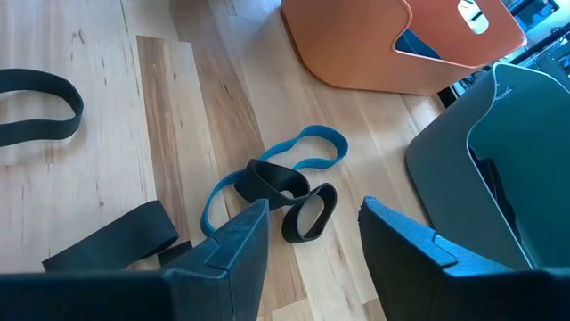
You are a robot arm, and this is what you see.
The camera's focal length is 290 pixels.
Where along the depth axis is point [500, 245], counting from the camera? Round it. Its depth is about 23 cm.
Where along the depth axis is point [465, 199], counting from the camera? Round it. Its depth is about 25 cm.
Where along the depth axis is point [232, 77], counting from the camera? Round it. Its depth is about 26 cm.
Where along the depth axis is point [433, 295], counting from the camera? Round it. Its depth is about 6 cm.
Where along the depth axis is point [176, 14], counting from the camera? Round it. Its depth is about 26 cm.
Where along the depth axis is point [515, 135], counting from the camera? Round it. Its depth is about 36 cm.
What distance is point [158, 260] from the camera at? Round it. About 17 cm from the camera.
What's the as-the-crow-flies distance from point [232, 77] to point [465, 199]? Round it. Somewhere around 23 cm.
